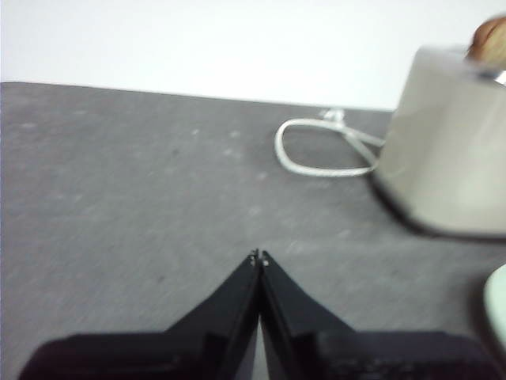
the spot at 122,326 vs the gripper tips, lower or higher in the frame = Lower
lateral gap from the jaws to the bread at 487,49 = Right: 24.8cm
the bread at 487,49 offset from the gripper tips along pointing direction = 31.6cm
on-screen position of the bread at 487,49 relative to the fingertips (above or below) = Above
